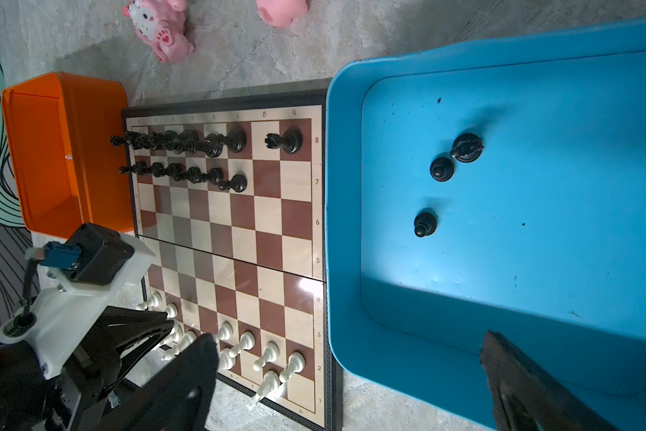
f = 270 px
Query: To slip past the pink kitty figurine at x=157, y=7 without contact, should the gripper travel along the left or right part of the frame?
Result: right
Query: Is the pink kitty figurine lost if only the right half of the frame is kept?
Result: yes
